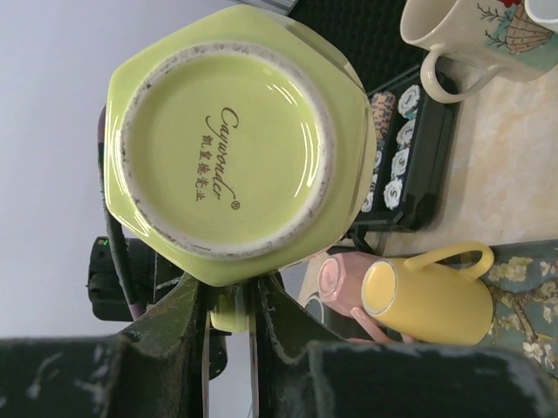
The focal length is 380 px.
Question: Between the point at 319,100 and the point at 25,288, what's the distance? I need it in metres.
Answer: 0.743

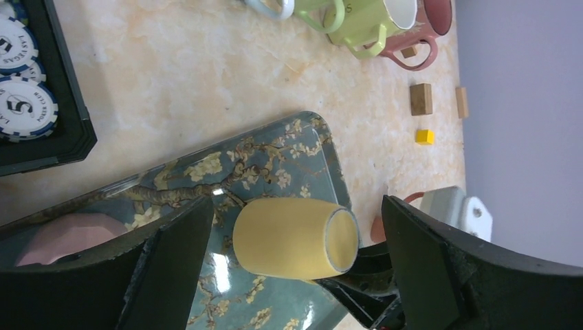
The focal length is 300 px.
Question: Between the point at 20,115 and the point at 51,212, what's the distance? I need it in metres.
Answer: 0.083

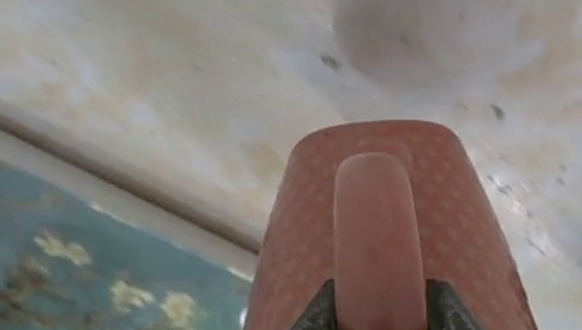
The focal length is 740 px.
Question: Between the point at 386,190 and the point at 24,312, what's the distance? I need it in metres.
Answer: 0.312

